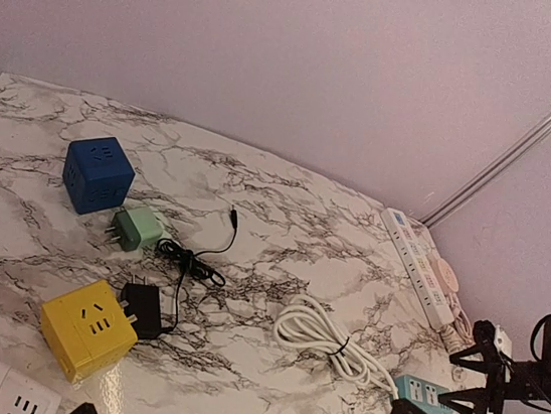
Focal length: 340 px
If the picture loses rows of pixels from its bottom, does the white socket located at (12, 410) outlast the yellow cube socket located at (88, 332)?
no
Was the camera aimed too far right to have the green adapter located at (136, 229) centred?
yes
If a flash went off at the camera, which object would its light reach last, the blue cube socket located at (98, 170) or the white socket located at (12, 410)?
the blue cube socket
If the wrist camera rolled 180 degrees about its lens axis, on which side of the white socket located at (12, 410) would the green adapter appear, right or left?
left
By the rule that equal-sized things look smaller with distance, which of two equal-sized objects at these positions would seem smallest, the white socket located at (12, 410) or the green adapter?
the green adapter
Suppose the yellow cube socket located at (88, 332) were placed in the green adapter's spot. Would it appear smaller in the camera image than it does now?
yes
